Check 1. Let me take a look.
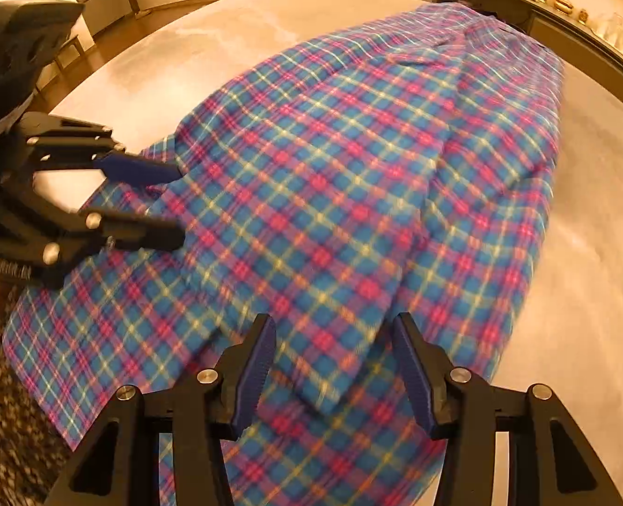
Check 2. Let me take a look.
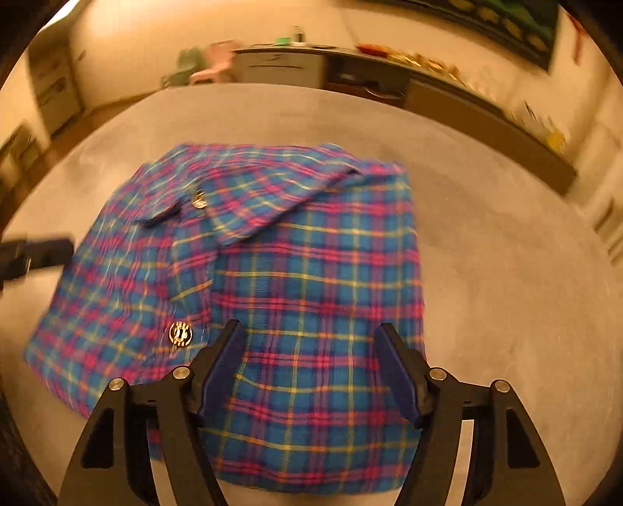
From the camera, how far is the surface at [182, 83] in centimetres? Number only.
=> 172.3
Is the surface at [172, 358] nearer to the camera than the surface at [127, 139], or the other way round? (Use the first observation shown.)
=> surface at [172, 358]
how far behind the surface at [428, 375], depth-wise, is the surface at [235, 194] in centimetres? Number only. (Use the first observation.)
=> 7.9
